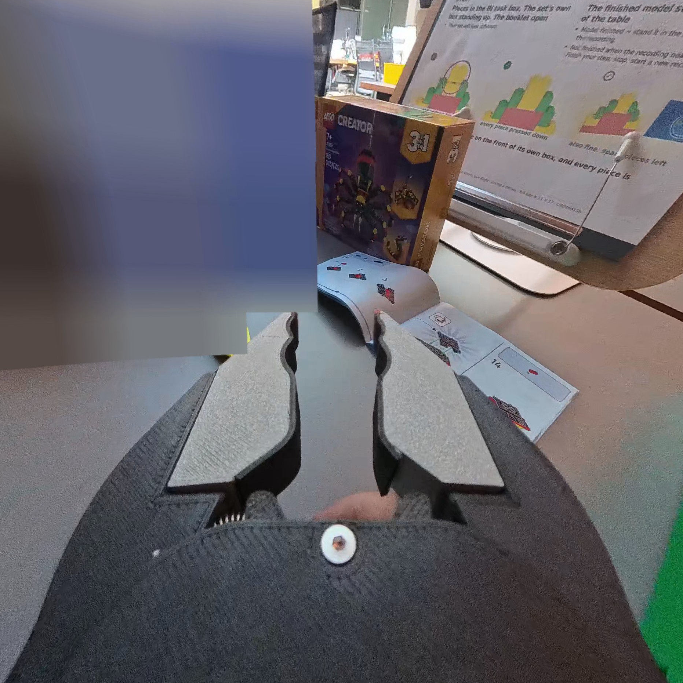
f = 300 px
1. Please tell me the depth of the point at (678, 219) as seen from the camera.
9 in
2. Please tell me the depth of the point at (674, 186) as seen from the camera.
9 in
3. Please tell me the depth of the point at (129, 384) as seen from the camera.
8 in
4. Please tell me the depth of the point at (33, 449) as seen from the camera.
7 in
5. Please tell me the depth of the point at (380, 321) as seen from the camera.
5 in
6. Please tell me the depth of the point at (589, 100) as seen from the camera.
10 in
